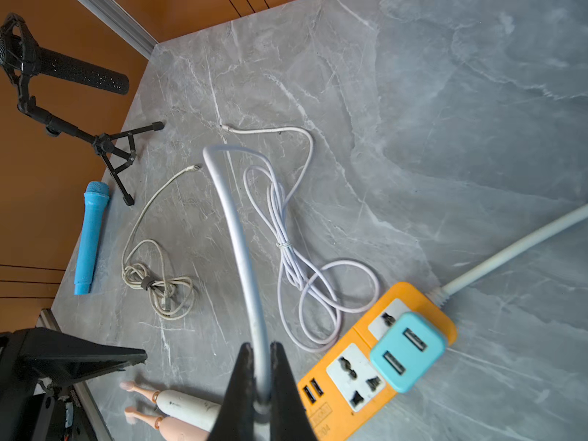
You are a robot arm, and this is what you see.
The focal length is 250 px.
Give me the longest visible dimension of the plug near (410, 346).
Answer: 4.2 cm
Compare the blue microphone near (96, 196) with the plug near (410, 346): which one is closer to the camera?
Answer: the plug
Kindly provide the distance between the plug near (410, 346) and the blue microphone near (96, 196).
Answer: 62.5 cm
